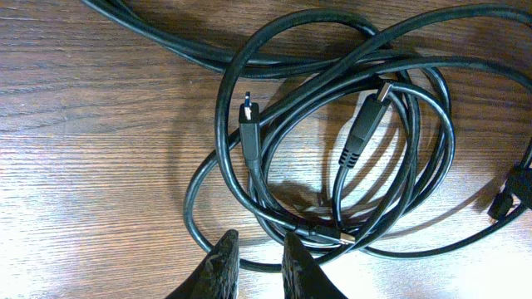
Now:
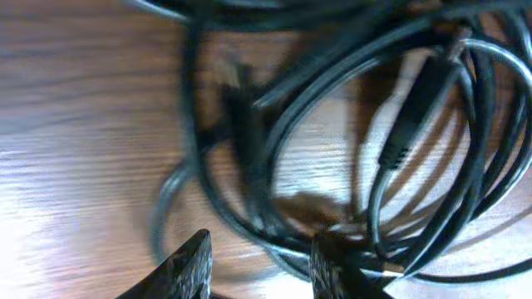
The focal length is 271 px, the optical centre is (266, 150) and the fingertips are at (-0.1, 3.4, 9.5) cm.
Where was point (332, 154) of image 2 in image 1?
[309, 155]
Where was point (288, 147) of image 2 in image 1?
[277, 149]
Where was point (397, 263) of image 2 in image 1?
[351, 235]
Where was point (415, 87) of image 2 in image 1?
[359, 115]
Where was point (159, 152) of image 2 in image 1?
[192, 148]
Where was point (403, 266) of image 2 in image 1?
[355, 237]
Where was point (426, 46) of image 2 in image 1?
[371, 88]
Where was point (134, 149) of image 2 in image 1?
[177, 146]
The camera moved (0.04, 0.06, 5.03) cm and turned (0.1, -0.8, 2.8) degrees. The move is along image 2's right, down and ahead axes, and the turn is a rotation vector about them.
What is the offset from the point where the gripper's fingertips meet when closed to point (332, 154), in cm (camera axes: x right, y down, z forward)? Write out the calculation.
Same point in image 1: (309, 155)
Lens distortion: small
Corrected for the turn = (309, 155) rotated by (-0.1, 0.8, -2.8) degrees = (313, 153)
Shift in x = 313 - 332 = -19 px
Pixels from centre = 313 - 266 = 47 px
Depth = (focal length × move right - pixels from centre × move ahead) / shift = (271 × 0.04 - 47 × 5.03) / (-19) = (10.84 - 236.41) / (-19) = -225.57 / (-19) = 11.9 cm
Right of the camera = (x - centre x) × depth / focal length = (332 - 266) × 11.9 / 271 = 2.9 cm
Down from the camera = (y - centre y) × depth / focal length = (154 - 150) × 11.9 / 271 = 0.2 cm
Offset = (right, down, depth) - fingertips = (2.9, 0.2, 11.9) - (-0.1, 3.4, 9.5) = (3.0, -3.2, 2.4) cm
Between the fingers? no
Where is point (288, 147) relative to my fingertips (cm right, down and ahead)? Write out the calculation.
Same point in image 1: (277, 149)
Lens distortion: small
Corrected for the turn = (277, 149) rotated by (-0.1, 0.8, -2.8) degrees = (281, 149)
Shift in x = 281 - 288 = -7 px, too small to triangulate
Depth by eye ≈ 10.7 cm
Right of the camera = (x - centre x) × depth / focal length = (288 - 266) × 10.7 / 271 = 0.9 cm
Down from the camera = (y - centre y) × depth / focal length = (147 - 150) × 10.7 / 271 = -0.1 cm
Offset = (right, down, depth) - fingertips = (0.9, -0.1, 10.7) - (-0.1, 3.4, 9.5) = (1.0, -3.5, 1.2) cm
Between the fingers? no
